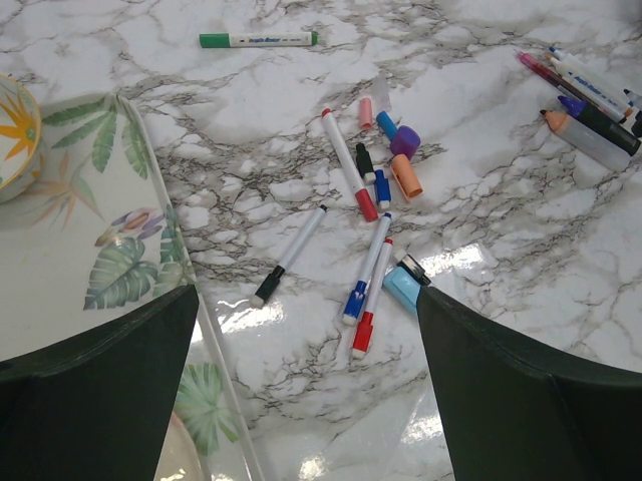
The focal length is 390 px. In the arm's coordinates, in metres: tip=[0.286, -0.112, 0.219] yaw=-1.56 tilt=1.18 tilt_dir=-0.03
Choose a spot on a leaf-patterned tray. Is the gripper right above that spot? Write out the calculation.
Leaf-patterned tray: at (92, 250)
Spot straight below the gripper: (296, 335)
Error right in the image ≈ -0.179 m
Error up in the image ≈ 0.071 m
Image right, in the arm's axes = (cos(yaw), sin(yaw)) = (cos(-1.56), sin(-1.56)) = (0.011, -1.000)
Image up, in the arm's axes = (-sin(yaw), cos(yaw)) = (1.000, 0.011)
Move = error right × image right + error up × image up = -0.179 × (0.011, -1.000) + 0.071 × (1.000, 0.011) = (0.069, 0.180) m
Target = tip + move = (0.286, -0.112) + (0.069, 0.180) = (0.355, 0.068) m
Distance to move = √(0.069² + 0.180²) = 0.193 m
Lined up (within 0.02 m)? 0.193 ≥ 0.02, so no
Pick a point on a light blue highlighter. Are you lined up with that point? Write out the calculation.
Light blue highlighter: at (399, 283)
Spot straight below the gripper: (296, 335)
Error right in the image ≈ 0.089 m
Error up in the image ≈ 0.044 m
Image right, in the arm's axes = (cos(yaw), sin(yaw)) = (cos(-1.56), sin(-1.56)) = (0.011, -1.000)
Image up, in the arm's axes = (-sin(yaw), cos(yaw)) = (1.000, 0.011)
Move = error right × image right + error up × image up = 0.089 × (0.011, -1.000) + 0.044 × (1.000, 0.011) = (0.045, -0.089) m
Target = tip + move = (0.286, -0.112) + (0.045, -0.089) = (0.331, -0.201) m
Distance to move = √(0.045² + (-0.089)²) = 0.100 m
Lined up (within 0.02 m)? 0.100 ≥ 0.02, so no
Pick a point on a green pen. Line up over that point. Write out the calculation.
Green pen: at (306, 39)
Spot straight below the gripper: (296, 335)
Error right in the image ≈ 0.004 m
Error up in the image ≈ 0.305 m
Image right, in the arm's axes = (cos(yaw), sin(yaw)) = (cos(-1.56), sin(-1.56)) = (0.011, -1.000)
Image up, in the arm's axes = (-sin(yaw), cos(yaw)) = (1.000, 0.011)
Move = error right × image right + error up × image up = 0.004 × (0.011, -1.000) + 0.305 × (1.000, 0.011) = (0.305, -0.001) m
Target = tip + move = (0.286, -0.112) + (0.305, -0.001) = (0.591, -0.113) m
Distance to move = √(0.305² + (-0.001)²) = 0.305 m
Lined up to begin with (within 0.02 m)? 0.305 ≥ 0.02, so no
